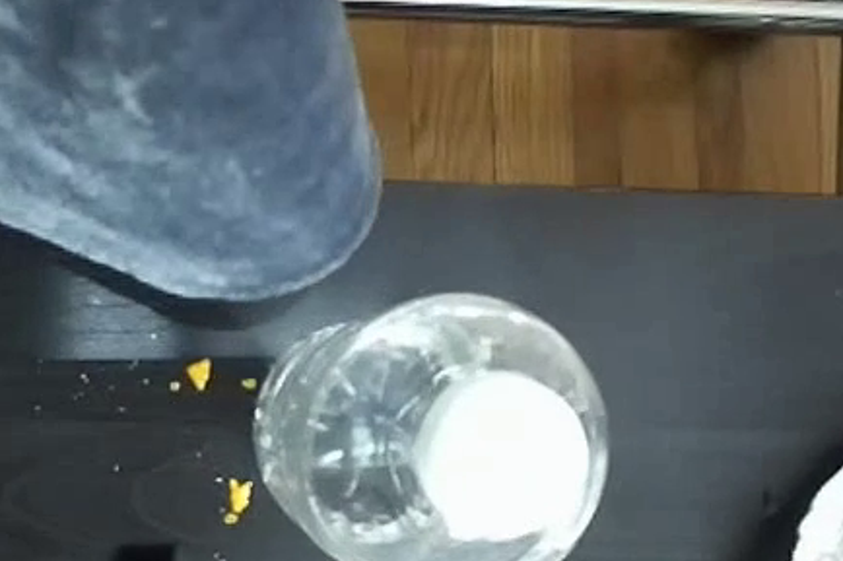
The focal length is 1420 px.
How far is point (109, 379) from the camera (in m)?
0.446
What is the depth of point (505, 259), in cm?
45.6
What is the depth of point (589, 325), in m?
0.461
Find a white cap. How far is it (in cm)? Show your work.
Position in the image: (504, 466)
Opposite edges: (417, 481), (584, 429)
Span in pixels = √((584 - 417)² + (481 - 429)²) = 175 px
Actual span ≈ 3.1 cm
Distance from the camera = focal length × actual span / span in pixels = 1420 × 3.1 / 175 = 25.2 cm
